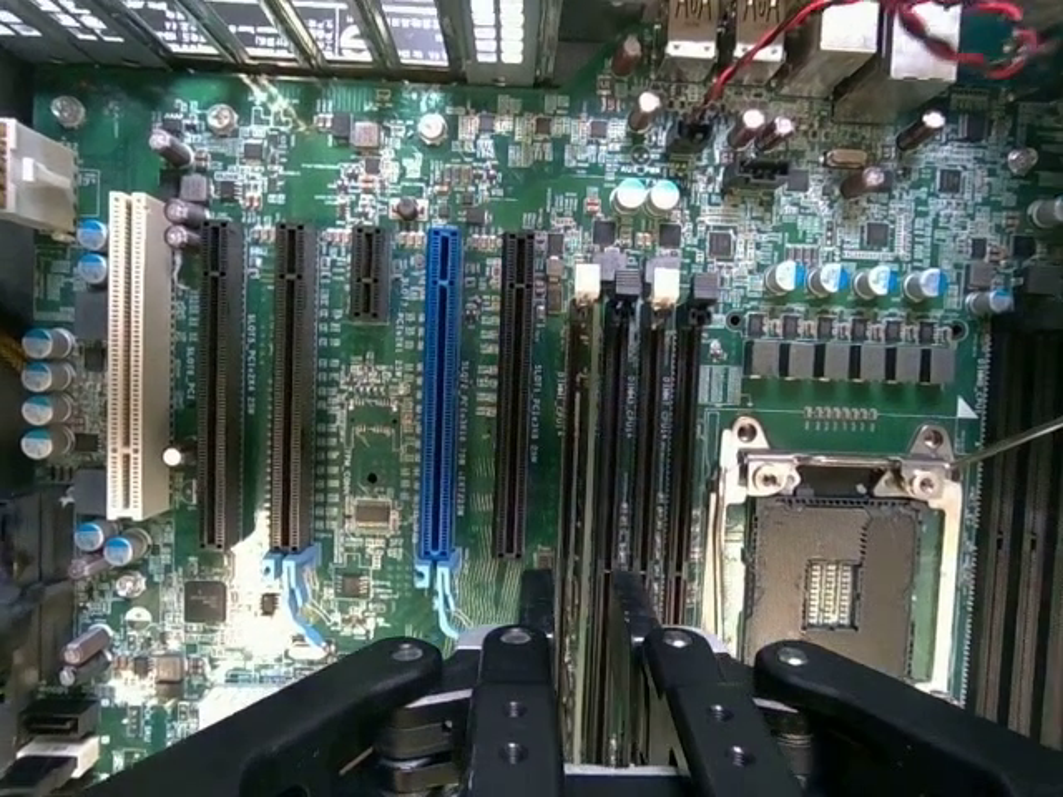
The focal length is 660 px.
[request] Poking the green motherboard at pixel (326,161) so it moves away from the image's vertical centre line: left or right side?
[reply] right
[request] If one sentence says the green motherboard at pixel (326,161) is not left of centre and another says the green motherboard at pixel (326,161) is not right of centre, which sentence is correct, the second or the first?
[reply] the second
